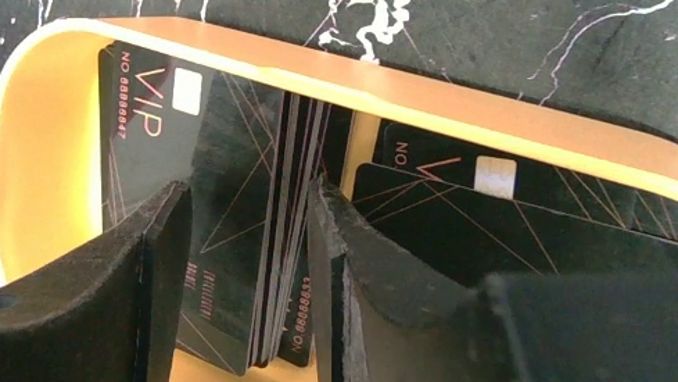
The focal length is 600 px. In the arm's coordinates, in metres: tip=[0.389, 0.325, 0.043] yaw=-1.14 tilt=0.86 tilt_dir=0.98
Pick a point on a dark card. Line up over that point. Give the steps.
Dark card: at (449, 160)
Where the gripper would land: (246, 192)
Error right in the image ≈ 0.047 m
Error up in the image ≈ 0.010 m
Image right, in the arm's axes = (cos(yaw), sin(yaw)) = (cos(-1.14), sin(-1.14)) = (0.418, -0.909)
Image up, in the arm's axes = (-sin(yaw), cos(yaw)) = (0.909, 0.418)
Move = error right · image right + error up · image up = 0.047 · (0.418, -0.909) + 0.010 · (0.909, 0.418) = (0.029, -0.039) m
New position = tip + move = (0.389, 0.325) + (0.029, -0.039) = (0.418, 0.286) m
Distance to move = √(0.029² + (-0.039)²) = 0.049 m
Lined up to begin with (within 0.02 m)? 0.049 ≥ 0.02, so no
